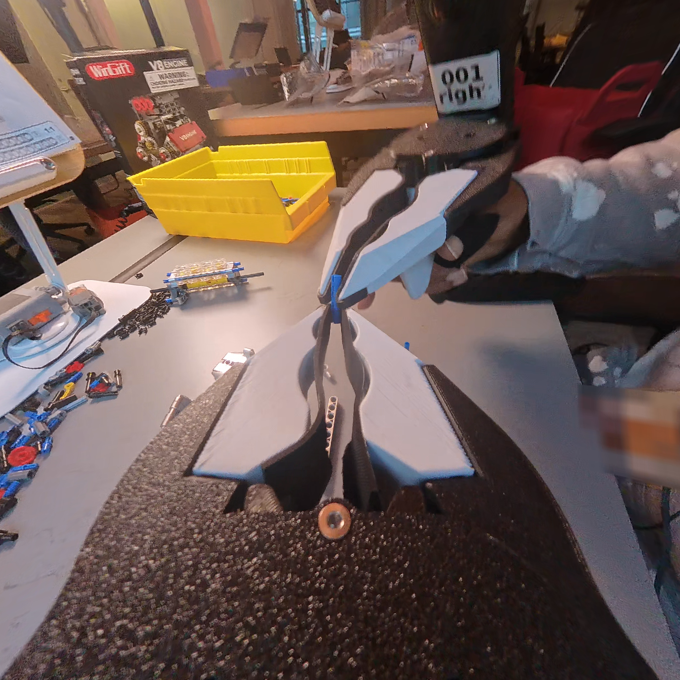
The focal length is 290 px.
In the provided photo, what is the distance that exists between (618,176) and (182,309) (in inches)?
18.14

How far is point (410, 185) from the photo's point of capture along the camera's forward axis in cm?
18.8

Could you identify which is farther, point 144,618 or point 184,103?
point 184,103

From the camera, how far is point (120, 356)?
32.0 centimetres

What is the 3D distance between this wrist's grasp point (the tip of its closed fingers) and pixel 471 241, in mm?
102

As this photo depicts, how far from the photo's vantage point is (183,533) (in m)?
0.05

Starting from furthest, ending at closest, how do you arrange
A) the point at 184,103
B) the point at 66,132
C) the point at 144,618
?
the point at 184,103, the point at 66,132, the point at 144,618

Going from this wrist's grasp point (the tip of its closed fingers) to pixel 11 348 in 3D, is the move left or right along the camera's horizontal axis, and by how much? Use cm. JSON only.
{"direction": "left", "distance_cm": 37.9}

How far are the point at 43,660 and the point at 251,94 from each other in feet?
3.69

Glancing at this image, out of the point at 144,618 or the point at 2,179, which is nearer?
the point at 144,618

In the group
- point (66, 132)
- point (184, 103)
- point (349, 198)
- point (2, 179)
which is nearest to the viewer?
point (349, 198)

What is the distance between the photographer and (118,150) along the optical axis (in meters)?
0.53

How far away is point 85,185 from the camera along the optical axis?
1677 mm

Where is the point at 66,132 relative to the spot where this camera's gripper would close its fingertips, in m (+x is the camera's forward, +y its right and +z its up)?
(0.170, -0.309, 0.220)

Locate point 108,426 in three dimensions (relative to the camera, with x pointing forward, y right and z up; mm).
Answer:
(255, -207, -77)

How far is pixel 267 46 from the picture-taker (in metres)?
4.39

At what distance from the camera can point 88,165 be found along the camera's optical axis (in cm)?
166.5

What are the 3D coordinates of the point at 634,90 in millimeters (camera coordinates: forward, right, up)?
(712, 736, 624)

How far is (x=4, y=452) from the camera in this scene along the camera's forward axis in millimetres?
238

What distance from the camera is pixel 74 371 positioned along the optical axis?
12.01 inches

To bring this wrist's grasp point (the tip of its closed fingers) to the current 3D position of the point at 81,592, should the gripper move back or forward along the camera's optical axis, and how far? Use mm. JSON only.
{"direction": "back", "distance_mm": 107}

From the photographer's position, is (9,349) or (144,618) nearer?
(144,618)

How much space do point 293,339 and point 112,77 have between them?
2.220 ft

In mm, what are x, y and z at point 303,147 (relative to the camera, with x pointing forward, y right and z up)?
(545, -70, 367)

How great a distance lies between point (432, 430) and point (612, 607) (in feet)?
0.60

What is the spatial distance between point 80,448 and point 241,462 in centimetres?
27.2

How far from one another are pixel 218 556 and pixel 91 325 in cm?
43.0
